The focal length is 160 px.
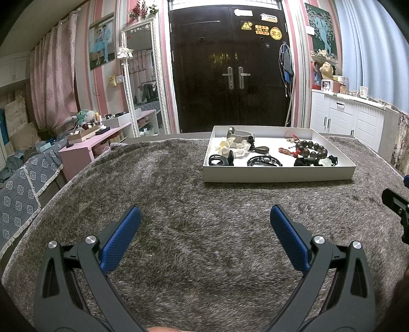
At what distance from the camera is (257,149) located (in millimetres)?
362

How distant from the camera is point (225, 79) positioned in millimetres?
1608

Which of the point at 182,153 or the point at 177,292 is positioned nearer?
the point at 177,292

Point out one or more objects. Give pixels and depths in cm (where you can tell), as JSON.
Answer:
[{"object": "dark double door", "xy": [230, 64], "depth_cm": 152.0}, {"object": "grey shag cover", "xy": [153, 191], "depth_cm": 26.2}, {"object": "pale band", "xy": [239, 135]}, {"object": "dark wooden bead bracelet", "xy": [310, 149]}, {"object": "black braided bracelet", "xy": [264, 161]}, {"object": "shallow white tray", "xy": [278, 175], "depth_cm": 25.1}]

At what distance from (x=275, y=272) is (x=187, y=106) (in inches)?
73.75

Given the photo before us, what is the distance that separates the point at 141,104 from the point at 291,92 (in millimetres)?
1837

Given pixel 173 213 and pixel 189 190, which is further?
pixel 189 190

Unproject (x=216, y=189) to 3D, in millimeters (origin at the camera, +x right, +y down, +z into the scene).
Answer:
(20, 44, 260)

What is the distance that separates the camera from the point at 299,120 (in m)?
1.56

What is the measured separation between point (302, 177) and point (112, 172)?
15.78 inches

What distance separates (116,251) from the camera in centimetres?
6.4

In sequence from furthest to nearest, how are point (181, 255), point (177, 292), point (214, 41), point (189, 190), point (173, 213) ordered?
point (214, 41) → point (189, 190) → point (173, 213) → point (181, 255) → point (177, 292)

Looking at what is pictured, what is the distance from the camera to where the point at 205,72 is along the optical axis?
158.6 cm

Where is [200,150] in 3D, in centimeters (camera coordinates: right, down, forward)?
(-1.0, -3.1, 39.9)

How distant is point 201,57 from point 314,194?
1.81m

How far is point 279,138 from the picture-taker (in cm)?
44.3

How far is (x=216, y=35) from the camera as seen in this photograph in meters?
1.36

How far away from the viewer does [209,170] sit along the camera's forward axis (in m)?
0.27
